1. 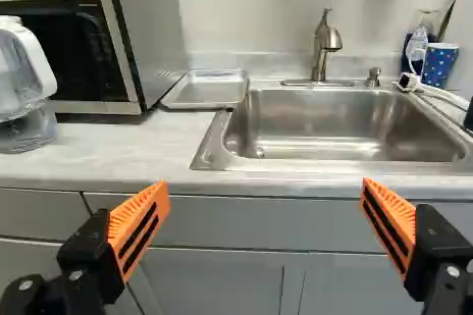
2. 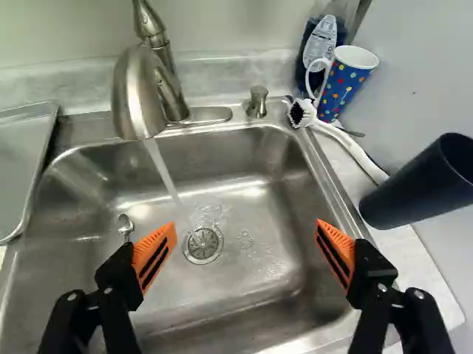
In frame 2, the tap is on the left.
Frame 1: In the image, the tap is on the right.
